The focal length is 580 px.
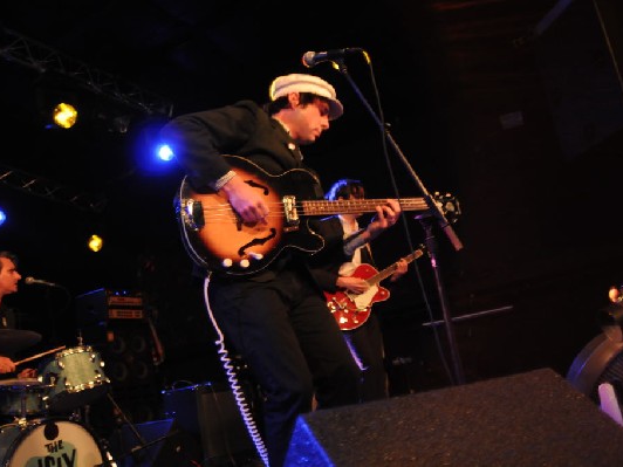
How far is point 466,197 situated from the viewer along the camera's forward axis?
6.71 meters

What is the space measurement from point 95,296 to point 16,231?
5.57ft

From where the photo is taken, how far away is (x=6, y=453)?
4324mm

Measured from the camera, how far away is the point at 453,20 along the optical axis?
600 centimetres

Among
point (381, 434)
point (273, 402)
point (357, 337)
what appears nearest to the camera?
point (381, 434)

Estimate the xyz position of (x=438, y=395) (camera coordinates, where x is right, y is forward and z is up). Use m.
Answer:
(0.39, 1.82, -0.50)

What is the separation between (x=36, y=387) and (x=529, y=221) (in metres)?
5.19

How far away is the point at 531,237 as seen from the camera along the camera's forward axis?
21.1ft

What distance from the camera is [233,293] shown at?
8.38 ft

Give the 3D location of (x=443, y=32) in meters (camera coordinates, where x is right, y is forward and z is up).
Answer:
(1.38, 6.13, 2.11)

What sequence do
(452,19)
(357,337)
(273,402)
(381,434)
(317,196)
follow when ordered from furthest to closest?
(452,19), (357,337), (317,196), (273,402), (381,434)

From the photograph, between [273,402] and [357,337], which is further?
[357,337]

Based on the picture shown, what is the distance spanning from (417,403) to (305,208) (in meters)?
1.35

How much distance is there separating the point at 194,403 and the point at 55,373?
127 cm

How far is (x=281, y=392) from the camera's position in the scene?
2.36m

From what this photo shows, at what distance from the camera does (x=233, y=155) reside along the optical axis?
283cm

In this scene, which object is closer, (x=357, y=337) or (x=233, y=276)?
(x=233, y=276)

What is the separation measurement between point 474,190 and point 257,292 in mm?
4720

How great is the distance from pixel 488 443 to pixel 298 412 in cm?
91

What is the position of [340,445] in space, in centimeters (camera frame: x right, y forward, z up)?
(7, 153, -55)

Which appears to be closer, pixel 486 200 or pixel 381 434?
pixel 381 434

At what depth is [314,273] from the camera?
115 inches

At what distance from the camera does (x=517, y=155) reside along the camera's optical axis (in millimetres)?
6642
